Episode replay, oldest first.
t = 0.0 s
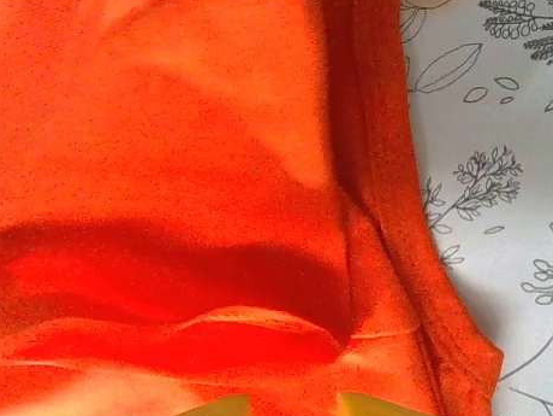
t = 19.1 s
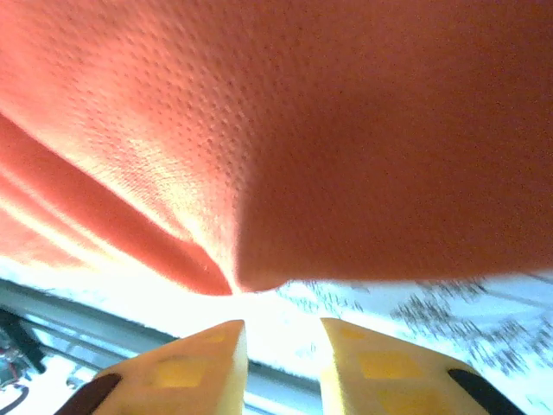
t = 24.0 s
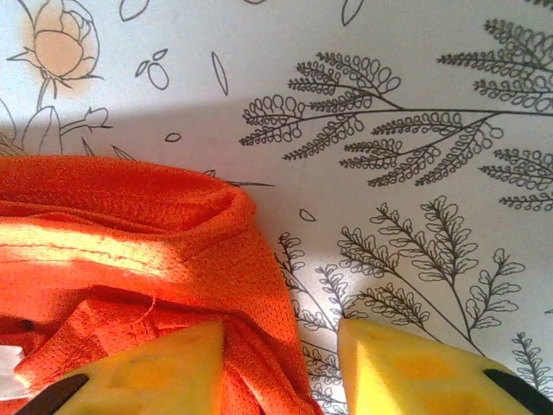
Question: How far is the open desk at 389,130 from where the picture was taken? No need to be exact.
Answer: 7 cm

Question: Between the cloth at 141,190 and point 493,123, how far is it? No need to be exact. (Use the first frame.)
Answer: 11 cm

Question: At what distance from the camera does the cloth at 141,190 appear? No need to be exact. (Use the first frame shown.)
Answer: 15 cm

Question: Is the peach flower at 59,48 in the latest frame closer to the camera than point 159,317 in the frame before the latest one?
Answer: yes

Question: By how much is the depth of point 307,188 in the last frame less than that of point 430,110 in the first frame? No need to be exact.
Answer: 7 cm

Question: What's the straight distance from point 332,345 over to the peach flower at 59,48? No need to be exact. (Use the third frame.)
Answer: 10 cm

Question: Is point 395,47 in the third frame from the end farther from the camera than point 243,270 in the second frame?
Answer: yes

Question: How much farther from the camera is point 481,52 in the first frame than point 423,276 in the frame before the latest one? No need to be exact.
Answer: 5 cm

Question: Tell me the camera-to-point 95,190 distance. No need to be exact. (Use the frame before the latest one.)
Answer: 11 cm

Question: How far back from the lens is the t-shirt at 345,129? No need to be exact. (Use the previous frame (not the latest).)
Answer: 7 cm

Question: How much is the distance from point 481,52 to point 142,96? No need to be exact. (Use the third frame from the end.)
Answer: 10 cm

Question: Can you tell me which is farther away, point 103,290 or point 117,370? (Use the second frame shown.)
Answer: point 103,290

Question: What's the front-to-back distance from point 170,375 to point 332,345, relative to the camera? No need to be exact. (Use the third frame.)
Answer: 3 cm

